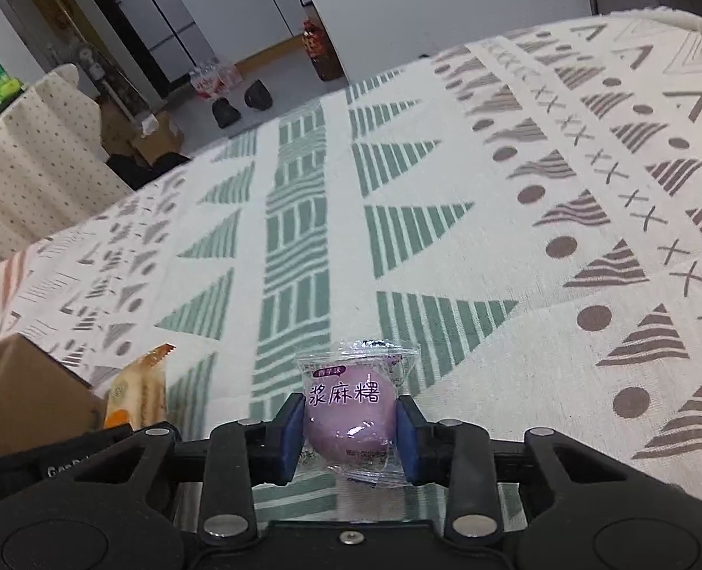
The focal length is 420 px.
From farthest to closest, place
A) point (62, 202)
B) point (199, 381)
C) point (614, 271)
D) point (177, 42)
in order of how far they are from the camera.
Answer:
1. point (177, 42)
2. point (62, 202)
3. point (199, 381)
4. point (614, 271)

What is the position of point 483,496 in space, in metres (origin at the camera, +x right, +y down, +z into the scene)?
(0.023, 0.036, 0.063)

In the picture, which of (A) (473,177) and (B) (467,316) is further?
(A) (473,177)

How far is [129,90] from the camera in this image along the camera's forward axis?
266.7 centimetres

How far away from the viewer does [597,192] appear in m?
0.221

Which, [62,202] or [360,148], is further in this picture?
[62,202]

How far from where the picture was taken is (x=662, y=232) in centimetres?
18.6

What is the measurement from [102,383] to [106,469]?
0.278 m

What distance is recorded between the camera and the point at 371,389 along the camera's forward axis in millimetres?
132

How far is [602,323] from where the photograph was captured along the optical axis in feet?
0.575

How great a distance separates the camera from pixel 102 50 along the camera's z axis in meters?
2.422

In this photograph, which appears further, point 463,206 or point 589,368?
point 463,206

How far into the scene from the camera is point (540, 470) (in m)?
0.072

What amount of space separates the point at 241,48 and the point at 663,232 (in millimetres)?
2663

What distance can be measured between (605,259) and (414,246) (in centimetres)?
11.3

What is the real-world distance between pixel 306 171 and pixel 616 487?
35.1 centimetres

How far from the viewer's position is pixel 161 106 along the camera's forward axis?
8.842ft

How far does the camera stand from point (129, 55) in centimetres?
257.9

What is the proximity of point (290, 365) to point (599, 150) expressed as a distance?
24.3cm

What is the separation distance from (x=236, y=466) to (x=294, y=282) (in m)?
0.213

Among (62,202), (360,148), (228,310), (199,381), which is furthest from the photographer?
(62,202)

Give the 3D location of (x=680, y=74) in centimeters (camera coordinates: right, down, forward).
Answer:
(27.4, -18.0, 24.1)

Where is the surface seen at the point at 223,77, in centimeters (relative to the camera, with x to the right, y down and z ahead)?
(-74.1, -121.6, 218.4)
